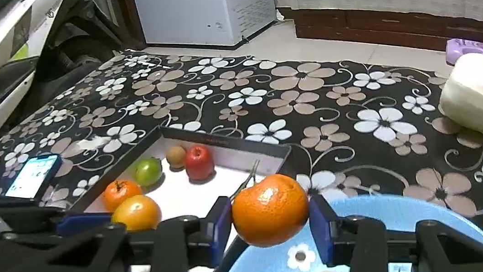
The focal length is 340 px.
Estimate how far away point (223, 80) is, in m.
0.571
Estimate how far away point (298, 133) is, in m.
0.410
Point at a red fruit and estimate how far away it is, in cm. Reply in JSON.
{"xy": [198, 160], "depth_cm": 34.2}
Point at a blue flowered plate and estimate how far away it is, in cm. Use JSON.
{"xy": [281, 269], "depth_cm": 23.8}
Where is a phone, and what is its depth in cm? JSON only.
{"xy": [28, 185], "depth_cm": 37.6}
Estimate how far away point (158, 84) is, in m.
0.603
